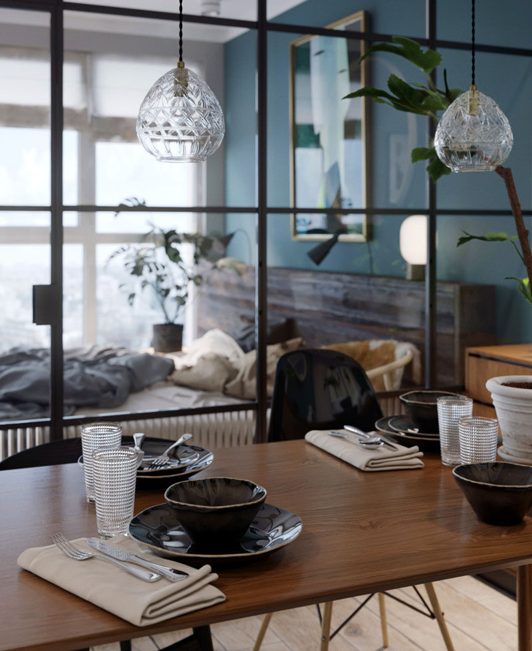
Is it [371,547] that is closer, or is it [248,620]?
[371,547]

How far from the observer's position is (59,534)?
1.44m

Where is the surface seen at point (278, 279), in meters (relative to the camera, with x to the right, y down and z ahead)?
(0.05, -0.20, 3.37)

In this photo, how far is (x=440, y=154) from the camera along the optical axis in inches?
79.0

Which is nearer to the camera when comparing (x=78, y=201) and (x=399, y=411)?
(x=78, y=201)

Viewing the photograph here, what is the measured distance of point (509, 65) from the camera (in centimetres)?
379

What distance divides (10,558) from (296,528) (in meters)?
0.51

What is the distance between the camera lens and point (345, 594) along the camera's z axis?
124 centimetres

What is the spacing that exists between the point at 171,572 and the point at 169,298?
2045 mm

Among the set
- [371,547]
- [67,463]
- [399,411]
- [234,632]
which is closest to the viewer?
[371,547]

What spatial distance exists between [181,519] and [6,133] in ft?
6.90

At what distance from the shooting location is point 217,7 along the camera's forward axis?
10.5 ft

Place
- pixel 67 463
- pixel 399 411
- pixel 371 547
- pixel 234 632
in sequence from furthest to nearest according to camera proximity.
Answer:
pixel 399 411
pixel 234 632
pixel 67 463
pixel 371 547

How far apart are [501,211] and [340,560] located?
2.82m

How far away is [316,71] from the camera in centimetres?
337

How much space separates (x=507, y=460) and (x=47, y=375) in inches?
71.3

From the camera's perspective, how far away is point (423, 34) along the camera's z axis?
3607 mm

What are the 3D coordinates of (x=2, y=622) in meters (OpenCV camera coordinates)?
(-0.38, 0.43, 1.13)

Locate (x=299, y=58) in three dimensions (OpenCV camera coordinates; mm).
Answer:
(143, -1137, 3342)

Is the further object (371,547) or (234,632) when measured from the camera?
(234,632)

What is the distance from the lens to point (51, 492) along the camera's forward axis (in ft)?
5.74

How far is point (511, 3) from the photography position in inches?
149

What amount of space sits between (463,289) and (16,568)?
2.82 meters
